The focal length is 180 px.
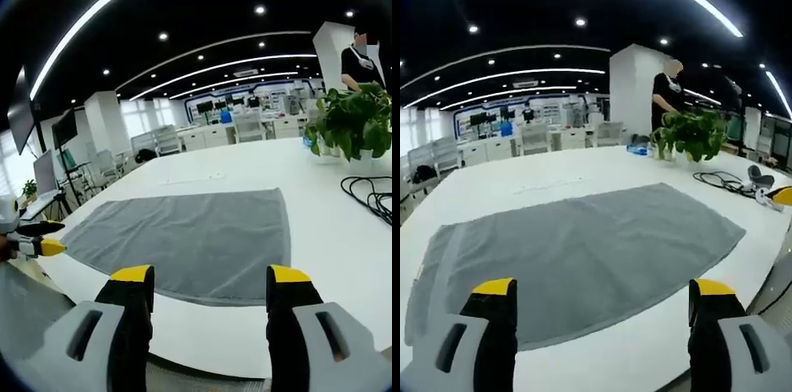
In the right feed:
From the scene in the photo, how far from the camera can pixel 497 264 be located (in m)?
0.261

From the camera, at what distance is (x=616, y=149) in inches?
45.86

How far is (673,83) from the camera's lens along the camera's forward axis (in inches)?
58.52

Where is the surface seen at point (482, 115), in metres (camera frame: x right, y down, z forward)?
(-3.698, -2.550, 4.490)

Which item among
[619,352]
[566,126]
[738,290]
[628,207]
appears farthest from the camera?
[566,126]

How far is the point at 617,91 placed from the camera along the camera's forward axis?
3.620 metres

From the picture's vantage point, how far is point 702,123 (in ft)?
2.096

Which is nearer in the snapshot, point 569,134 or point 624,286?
point 624,286

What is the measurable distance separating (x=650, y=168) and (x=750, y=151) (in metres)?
2.820

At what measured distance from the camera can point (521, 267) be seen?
262 millimetres

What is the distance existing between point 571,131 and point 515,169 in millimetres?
2166

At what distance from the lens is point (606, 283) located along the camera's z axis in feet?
0.781

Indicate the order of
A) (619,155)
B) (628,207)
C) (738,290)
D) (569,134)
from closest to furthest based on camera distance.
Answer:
1. (738,290)
2. (628,207)
3. (619,155)
4. (569,134)

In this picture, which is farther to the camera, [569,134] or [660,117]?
[569,134]

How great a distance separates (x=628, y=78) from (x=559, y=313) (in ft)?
13.214

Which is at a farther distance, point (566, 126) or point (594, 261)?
point (566, 126)

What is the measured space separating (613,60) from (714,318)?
481.6 centimetres

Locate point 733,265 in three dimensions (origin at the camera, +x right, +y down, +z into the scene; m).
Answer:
(0.249, 0.128, 0.238)

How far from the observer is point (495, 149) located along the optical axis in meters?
2.372

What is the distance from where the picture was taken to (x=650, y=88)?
310.7cm

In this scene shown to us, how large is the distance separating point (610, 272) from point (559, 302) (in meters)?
0.092

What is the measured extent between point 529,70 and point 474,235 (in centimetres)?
543.0

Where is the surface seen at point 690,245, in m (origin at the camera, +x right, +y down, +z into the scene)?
(0.183, 0.096, 0.304)
